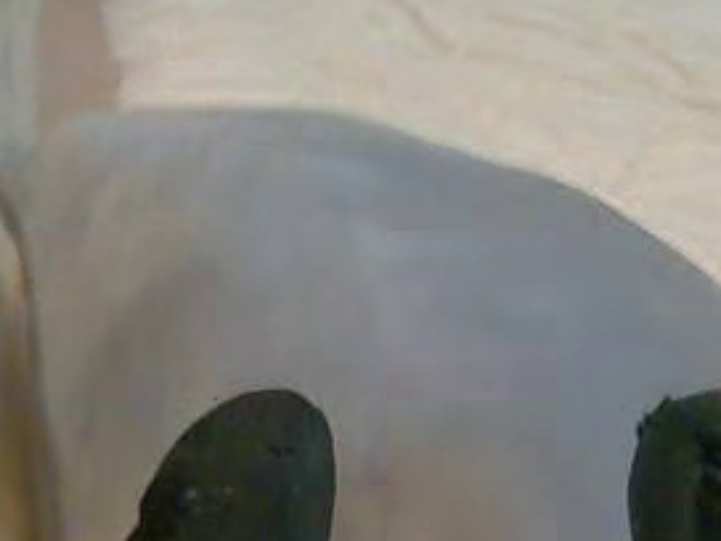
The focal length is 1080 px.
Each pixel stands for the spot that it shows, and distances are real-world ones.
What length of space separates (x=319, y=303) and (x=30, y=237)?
164mm

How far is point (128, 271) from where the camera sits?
28.8 cm

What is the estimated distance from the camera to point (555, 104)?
77.1cm

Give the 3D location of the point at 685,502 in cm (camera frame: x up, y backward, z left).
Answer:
(-1.9, -8.6, -2.6)

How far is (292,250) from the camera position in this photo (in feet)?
0.800

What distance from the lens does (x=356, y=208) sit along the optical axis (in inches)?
10.15

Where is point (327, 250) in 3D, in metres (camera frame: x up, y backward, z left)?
(0.004, -0.240, 0.007)

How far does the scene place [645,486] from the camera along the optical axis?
95 mm

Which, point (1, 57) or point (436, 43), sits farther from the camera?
point (436, 43)

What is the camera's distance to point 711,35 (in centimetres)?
89.7

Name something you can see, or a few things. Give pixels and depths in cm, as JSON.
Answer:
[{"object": "grey fabric", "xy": [417, 308], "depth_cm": 21.4}]

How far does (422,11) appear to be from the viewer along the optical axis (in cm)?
91.8

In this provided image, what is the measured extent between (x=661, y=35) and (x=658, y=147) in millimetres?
210

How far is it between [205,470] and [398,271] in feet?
0.486

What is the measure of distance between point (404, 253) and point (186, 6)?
72.3 cm

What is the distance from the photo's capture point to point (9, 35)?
1.708 ft
